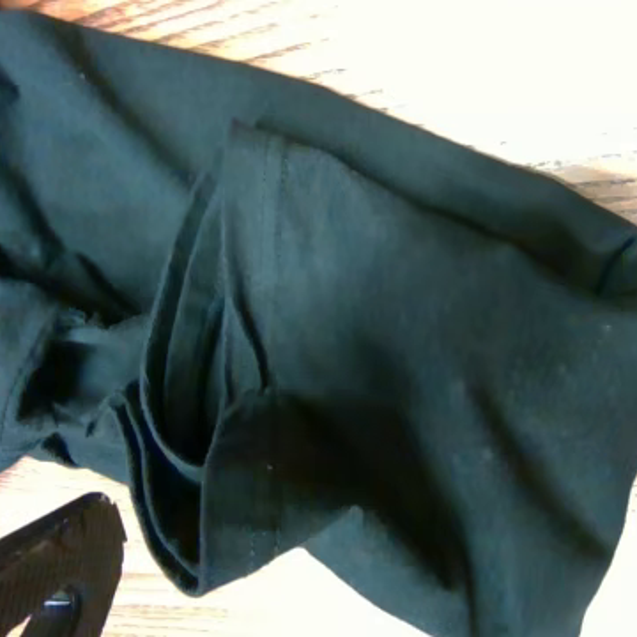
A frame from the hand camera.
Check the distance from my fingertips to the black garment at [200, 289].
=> approx 156 millimeters
